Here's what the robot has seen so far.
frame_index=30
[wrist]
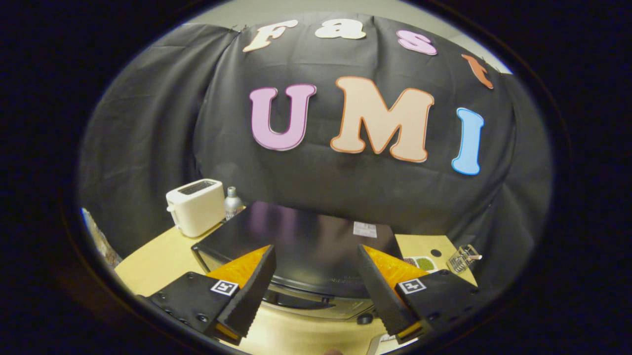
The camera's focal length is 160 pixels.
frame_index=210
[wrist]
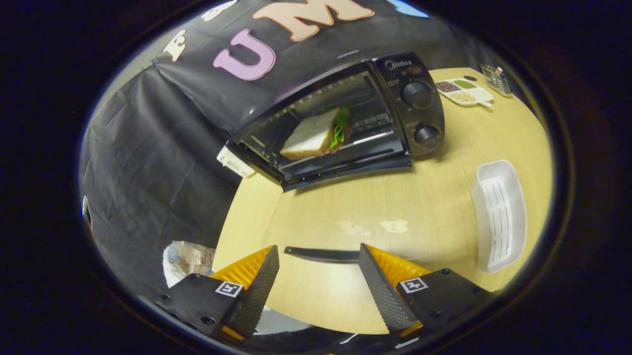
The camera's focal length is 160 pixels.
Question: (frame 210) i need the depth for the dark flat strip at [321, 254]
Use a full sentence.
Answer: The dark flat strip at [321, 254] has a depth from the camera of 277mm.

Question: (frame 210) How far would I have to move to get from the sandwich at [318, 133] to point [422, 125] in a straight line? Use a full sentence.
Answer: The segment joining the sandwich at [318, 133] and point [422, 125] has a length of 158mm.

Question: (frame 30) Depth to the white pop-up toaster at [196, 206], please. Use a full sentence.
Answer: In camera coordinates, the white pop-up toaster at [196, 206] has a depth of 397mm.

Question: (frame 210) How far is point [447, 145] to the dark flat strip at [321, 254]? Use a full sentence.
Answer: As the crow flies, point [447, 145] to the dark flat strip at [321, 254] is 331mm.

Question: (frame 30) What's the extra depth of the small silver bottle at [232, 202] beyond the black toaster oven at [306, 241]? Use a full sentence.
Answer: Along the optical axis, the small silver bottle at [232, 202] is offset behind the black toaster oven at [306, 241] by 177mm.

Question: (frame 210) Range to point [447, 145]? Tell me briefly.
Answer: The range from the camera to point [447, 145] is 218mm.

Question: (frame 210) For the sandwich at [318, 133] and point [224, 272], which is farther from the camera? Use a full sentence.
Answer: Of the sandwich at [318, 133] and point [224, 272], the more remote from the camera is the sandwich at [318, 133].

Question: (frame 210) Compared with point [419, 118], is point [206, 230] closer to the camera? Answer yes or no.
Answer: no

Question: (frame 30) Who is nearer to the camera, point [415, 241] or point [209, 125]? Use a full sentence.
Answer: Looking at point [415, 241] and point [209, 125], what sits nearer the lens is point [415, 241].

